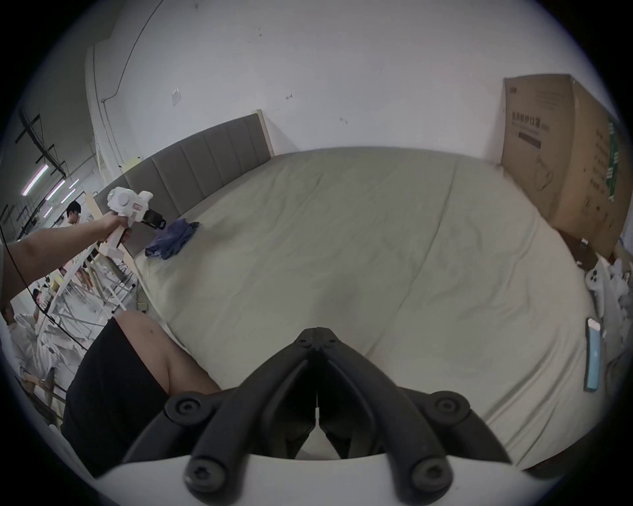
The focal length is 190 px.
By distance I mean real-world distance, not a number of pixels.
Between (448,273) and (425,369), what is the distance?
0.547 feet

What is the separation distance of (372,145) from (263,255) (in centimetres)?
96.9

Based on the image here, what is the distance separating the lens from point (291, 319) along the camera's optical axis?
271 mm

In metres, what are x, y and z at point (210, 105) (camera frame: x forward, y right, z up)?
(1.148, -0.942, 1.319)

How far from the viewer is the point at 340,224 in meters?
0.42

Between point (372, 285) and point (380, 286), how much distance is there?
0.046 ft

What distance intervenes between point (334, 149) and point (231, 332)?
109.1 centimetres

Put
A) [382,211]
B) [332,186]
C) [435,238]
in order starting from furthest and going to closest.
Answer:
1. [332,186]
2. [382,211]
3. [435,238]

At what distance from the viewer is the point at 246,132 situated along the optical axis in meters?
1.01

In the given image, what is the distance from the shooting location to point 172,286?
0.39m

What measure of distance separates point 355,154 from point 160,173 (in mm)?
978

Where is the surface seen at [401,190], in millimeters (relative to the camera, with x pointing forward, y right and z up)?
(493, 249, 183)

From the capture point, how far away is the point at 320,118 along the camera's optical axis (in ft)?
3.20

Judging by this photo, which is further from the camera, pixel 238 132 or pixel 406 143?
pixel 238 132

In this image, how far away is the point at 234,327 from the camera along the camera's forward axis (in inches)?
10.86

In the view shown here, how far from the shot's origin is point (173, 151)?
2.160 ft

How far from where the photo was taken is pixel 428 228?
353 millimetres

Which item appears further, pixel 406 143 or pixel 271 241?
pixel 406 143

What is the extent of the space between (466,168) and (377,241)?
2.135 ft

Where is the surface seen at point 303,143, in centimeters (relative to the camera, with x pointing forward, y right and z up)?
(115.0, -8.9, 75.5)

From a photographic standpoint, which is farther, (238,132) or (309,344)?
(238,132)

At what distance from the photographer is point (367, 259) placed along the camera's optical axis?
32.9 cm

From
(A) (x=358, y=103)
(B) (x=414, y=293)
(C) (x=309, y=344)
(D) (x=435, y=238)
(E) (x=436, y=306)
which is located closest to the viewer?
(C) (x=309, y=344)
